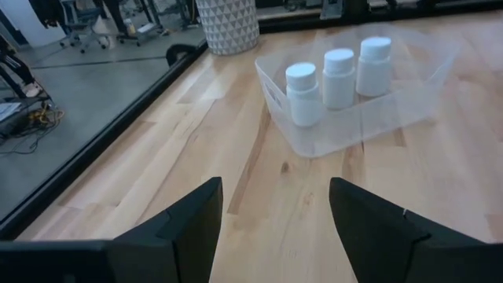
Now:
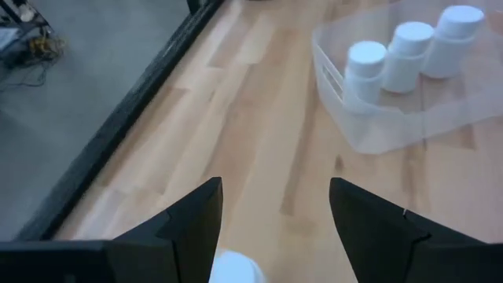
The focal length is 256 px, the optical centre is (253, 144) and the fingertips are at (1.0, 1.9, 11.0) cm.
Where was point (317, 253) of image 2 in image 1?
[260, 250]
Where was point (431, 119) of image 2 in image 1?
[366, 122]
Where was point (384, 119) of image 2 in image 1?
[324, 124]
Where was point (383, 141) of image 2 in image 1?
[324, 145]
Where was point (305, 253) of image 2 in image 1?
[247, 248]
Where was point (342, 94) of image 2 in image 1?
[282, 105]
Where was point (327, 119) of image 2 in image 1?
[276, 133]
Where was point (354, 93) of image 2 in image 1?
[294, 104]
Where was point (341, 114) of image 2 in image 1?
[285, 124]
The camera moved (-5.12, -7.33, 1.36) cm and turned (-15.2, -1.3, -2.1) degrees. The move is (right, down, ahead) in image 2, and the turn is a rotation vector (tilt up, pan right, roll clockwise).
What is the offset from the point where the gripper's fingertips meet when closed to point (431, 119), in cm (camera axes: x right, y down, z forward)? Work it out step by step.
In image 1: (366, 122)
Lens distortion: small
With the camera's turn undone = (366, 122) rotated by (15.2, 1.3, 2.1) degrees = (382, 54)
Shift in y = 54 - 119 = -65 px
Pixels from centre = 54 - 144 = -90 px
Depth = (focal length × move down - pixels from centre × move ahead) / shift = (256 × (-7.33) - (-90) × 1.36) / (-65) = (-1876.48 - (-122.4)) / (-65) = -1754.08 / (-65) = 27.0 cm
Right of the camera ≈ 19.0 cm
Down from the camera ≈ -2.7 cm
From the fingertips = (right, down, depth) - fingertips = (19.0, -2.7, 27.0) - (1.0, 1.9, 11.0) = (18.0, -4.6, 16.0) cm
Would closing now pinch that exact spot? no
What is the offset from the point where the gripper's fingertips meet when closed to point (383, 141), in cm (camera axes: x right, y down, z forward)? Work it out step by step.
In image 1: (324, 145)
Lens distortion: small
With the camera's turn undone = (324, 145) rotated by (15.2, 1.3, 2.1) degrees = (334, 78)
Shift in y = 78 - 141 = -63 px
Pixels from centre = 78 - 144 = -66 px
Depth = (focal length × move down - pixels from centre × move ahead) / shift = (256 × (-7.33) - (-66) × 1.36) / (-63) = (-1876.48 - (-89.76)) / (-63) = -1786.72 / (-63) = 28.4 cm
Right of the camera = (x - centre x) × depth / focal length = (383 - 253) × 28.4 / 256 = 14.4 cm
Down from the camera = (y - centre y) × depth / focal length = (141 - 144) × 28.4 / 256 = -0.3 cm
From the fingertips = (right, down, depth) - fingertips = (14.4, -0.3, 28.4) - (1.0, 1.9, 11.0) = (13.4, -2.2, 17.4) cm
Would closing now pinch that exact spot? no
